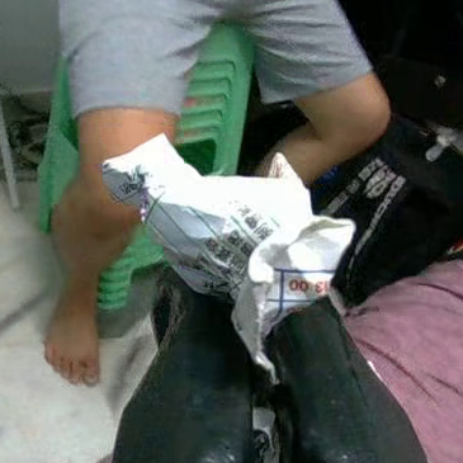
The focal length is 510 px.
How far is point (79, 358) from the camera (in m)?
0.941
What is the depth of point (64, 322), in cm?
96.4
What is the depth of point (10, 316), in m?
1.000
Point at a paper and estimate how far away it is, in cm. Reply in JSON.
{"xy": [242, 239], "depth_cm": 6.9}
